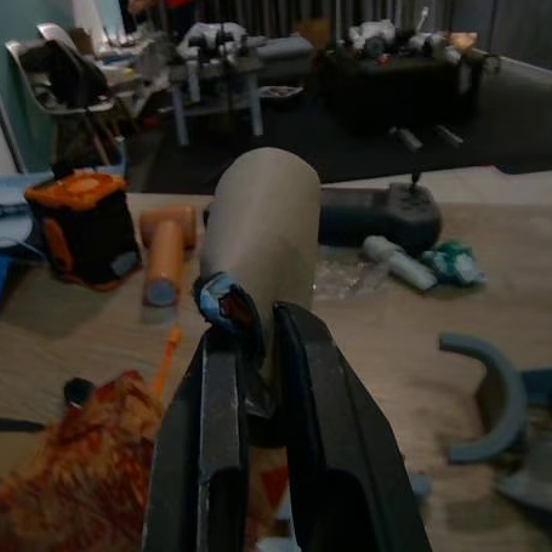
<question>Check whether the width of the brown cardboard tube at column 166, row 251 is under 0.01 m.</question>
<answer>nope</answer>
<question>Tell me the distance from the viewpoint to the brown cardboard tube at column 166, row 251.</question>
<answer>roughly 417 mm</answer>
